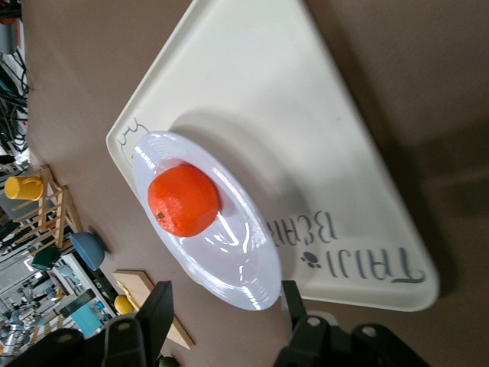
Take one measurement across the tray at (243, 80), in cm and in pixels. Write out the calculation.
Actual size ≈ 26.7 cm
Edge pixels: (179, 22), (316, 299)
Apparent size = √((316 - 179)² + (299 - 22)²) = 309 px
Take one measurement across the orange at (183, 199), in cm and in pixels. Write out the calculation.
Actual size ≈ 7.0 cm
Edge pixels: (165, 172), (203, 230)
Apparent size = √((203 - 165)² + (230 - 172)²) = 69 px
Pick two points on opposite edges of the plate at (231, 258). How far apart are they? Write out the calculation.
Actual size ≈ 21.3 cm
Edge pixels: (143, 136), (270, 305)
Apparent size = √((270 - 143)² + (305 - 136)²) = 211 px
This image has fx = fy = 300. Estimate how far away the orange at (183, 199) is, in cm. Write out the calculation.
Distance from the camera = focal length · actual size / apparent size = 300 · 7.0 / 69 = 30.4 cm
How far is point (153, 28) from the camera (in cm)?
26.6
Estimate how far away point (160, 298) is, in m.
0.14
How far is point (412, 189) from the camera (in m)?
0.18
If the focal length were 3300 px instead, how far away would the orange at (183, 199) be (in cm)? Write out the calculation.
Distance from the camera = focal length · actual size / apparent size = 3300 · 7.0 / 69 = 334.8 cm
